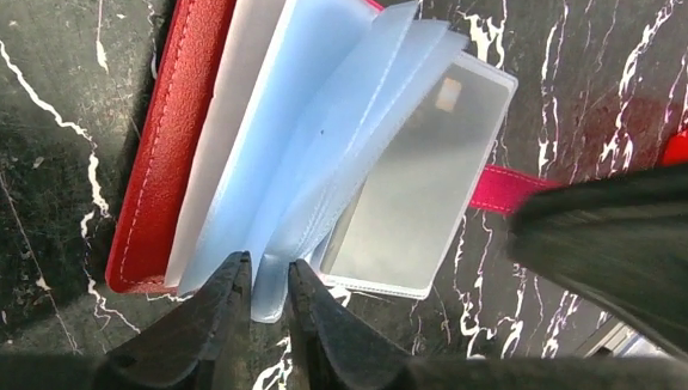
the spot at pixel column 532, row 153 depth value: 29.5 centimeters
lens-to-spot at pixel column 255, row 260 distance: 14.7 centimeters
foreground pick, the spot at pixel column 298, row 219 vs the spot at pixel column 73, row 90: The spot at pixel column 73, row 90
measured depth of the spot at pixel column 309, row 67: 14.4 centimeters
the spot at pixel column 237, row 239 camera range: 14.6 centimeters
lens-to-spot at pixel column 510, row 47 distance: 24.4 centimeters
